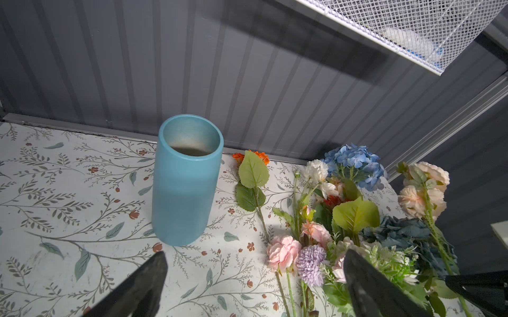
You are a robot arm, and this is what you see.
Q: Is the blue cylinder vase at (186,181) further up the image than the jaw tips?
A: Yes.
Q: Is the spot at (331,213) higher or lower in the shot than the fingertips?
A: Higher.
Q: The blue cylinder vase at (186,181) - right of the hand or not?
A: No.
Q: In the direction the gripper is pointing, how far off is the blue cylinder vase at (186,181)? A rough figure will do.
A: Around 11 cm.
